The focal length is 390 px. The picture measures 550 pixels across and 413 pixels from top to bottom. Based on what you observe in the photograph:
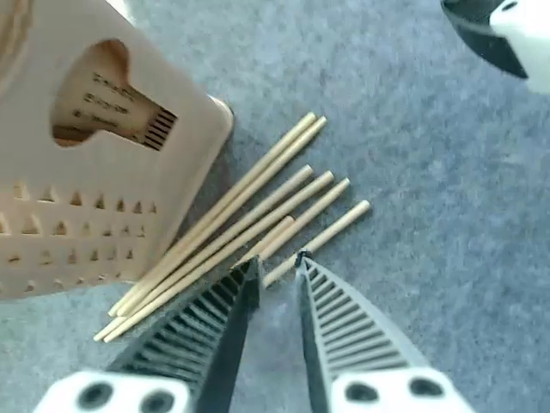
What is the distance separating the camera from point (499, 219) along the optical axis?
0.694ft

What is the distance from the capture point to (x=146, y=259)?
0.257 m

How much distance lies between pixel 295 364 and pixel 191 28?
0.815 ft

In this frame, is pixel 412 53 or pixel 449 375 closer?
pixel 449 375

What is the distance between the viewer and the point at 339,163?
243 mm

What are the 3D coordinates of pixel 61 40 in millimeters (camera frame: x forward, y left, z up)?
(136, 75, 58)

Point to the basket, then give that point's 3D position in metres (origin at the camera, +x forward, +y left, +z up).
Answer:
[87, 190], at (0.182, 0.088, 0.008)

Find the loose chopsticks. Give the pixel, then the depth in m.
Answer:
[253,215], 0.251 m

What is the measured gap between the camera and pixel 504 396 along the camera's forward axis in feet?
0.658

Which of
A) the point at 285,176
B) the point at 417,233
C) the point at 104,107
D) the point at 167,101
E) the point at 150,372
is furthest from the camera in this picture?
the point at 285,176

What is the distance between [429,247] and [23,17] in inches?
8.31

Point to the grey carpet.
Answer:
(412,155)

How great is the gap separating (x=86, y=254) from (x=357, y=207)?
15.3 centimetres

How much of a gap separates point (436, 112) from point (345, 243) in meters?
0.094

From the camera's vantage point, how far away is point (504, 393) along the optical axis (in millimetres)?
201

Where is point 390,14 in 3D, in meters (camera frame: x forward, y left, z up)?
(0.247, -0.073, 0.122)

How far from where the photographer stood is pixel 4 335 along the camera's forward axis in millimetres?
312

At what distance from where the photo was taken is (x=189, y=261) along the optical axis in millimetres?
261

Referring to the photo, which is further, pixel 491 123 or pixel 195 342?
pixel 491 123

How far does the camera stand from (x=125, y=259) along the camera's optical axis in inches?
9.32
